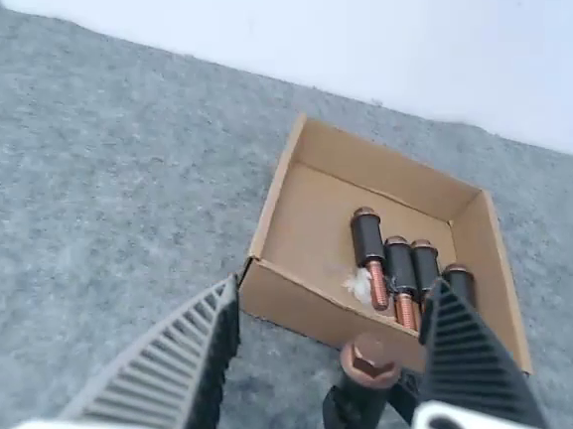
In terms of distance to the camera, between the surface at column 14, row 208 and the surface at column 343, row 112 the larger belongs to the surface at column 343, row 112.
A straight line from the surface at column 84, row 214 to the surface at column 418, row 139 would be 0.337 m long.
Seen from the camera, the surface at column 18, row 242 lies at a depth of 0.243 m.
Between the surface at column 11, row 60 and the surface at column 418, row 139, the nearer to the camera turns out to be the surface at column 11, row 60.
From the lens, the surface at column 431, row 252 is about 0.302 m away.
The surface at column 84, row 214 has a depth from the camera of 0.271 m.
